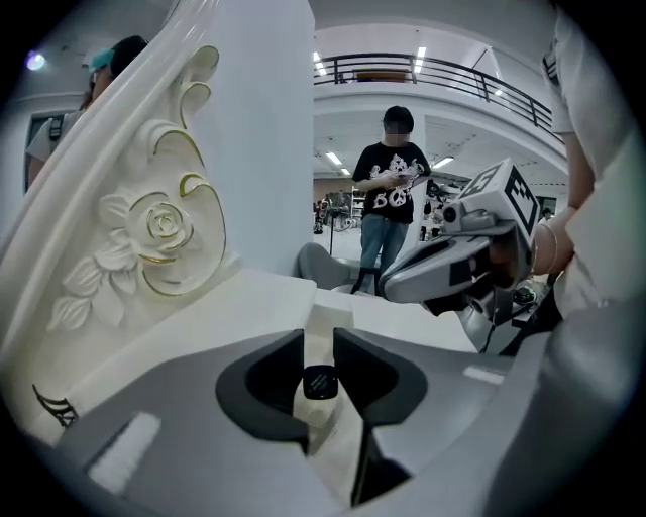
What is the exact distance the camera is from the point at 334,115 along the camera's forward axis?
2.270 m

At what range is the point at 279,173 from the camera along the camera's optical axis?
1.188 ft

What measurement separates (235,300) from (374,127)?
12.766 ft

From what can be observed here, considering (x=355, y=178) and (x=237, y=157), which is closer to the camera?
(x=237, y=157)

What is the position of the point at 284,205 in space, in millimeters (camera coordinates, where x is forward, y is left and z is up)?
(414, 106, 143)

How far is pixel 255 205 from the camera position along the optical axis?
29.7 centimetres

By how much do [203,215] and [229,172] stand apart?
111 mm

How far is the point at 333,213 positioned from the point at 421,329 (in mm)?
3189

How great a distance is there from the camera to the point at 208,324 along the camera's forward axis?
127 millimetres

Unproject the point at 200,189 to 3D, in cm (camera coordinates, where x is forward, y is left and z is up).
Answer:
(14.0, 13.9, 7.7)

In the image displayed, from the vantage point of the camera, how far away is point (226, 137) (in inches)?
7.40

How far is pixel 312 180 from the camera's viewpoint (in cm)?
60.9

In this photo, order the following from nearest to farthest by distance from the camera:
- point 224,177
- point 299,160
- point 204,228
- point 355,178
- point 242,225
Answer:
point 204,228
point 224,177
point 242,225
point 299,160
point 355,178

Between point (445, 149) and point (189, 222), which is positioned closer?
point (189, 222)

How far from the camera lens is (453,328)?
9.14 inches

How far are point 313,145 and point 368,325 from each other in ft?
2.230

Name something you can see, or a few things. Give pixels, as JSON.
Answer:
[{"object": "round black cap", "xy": [319, 382]}]

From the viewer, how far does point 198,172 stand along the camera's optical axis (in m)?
0.134
